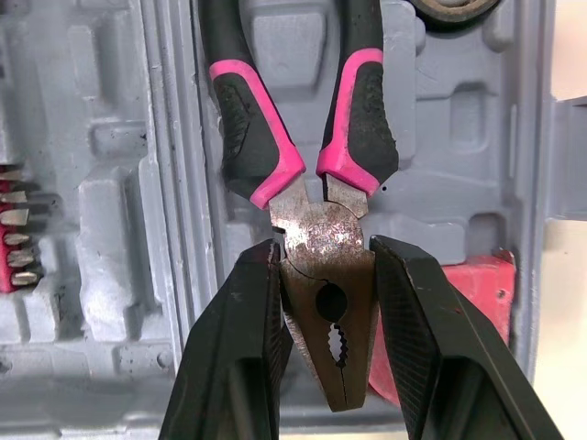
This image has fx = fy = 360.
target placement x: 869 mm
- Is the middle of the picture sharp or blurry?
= Fairly sharp
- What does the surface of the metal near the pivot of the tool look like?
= The metal looks worn and speckled, with brownish, rust-like discoloration.
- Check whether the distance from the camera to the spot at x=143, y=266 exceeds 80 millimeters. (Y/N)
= Y
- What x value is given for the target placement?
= The target placement x value is 869 mm.
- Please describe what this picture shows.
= A dark two-fingered gripper is positioned around the metal jaws of pink-and-black pliers over a grey molded plastic tool case, with a red object and a row of small metal bits also in view.
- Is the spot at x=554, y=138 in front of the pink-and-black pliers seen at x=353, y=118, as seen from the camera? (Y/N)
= N
